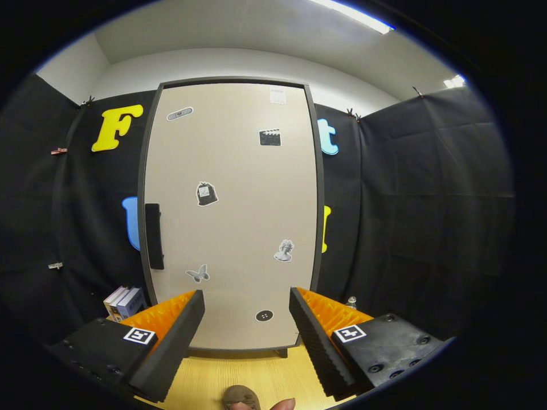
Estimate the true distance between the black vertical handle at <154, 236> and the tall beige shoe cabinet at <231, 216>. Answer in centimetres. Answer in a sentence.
In the real scene, the black vertical handle at <154, 236> and the tall beige shoe cabinet at <231, 216> are separated by 16.5 cm, point to point.
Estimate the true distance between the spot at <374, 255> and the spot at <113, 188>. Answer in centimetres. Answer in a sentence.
In the real scene, the spot at <374, 255> and the spot at <113, 188> are separated by 139.0 cm, point to point.
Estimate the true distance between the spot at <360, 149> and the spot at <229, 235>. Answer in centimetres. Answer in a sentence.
In the real scene, the spot at <360, 149> and the spot at <229, 235> are separated by 108.7 cm, point to point.
